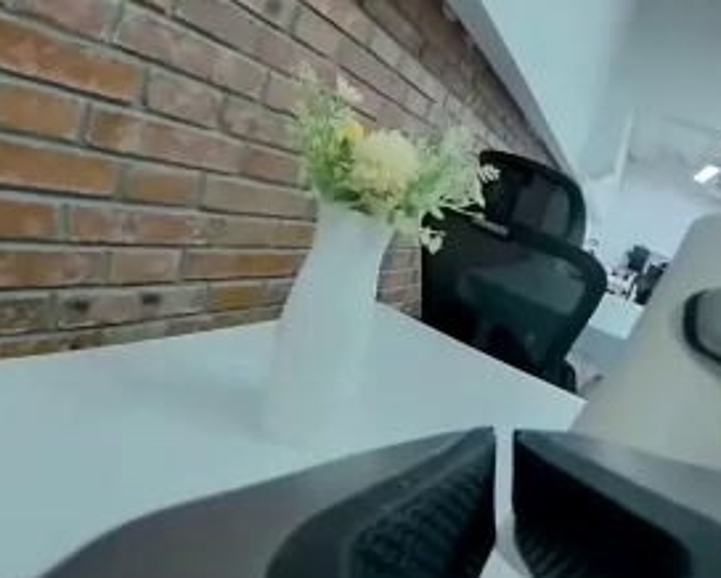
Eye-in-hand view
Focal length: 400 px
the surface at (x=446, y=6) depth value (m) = 0.83
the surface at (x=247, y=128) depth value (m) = 0.63
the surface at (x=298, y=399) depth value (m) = 0.40
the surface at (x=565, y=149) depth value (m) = 1.81
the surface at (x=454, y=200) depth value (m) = 0.32
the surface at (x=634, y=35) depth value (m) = 2.10
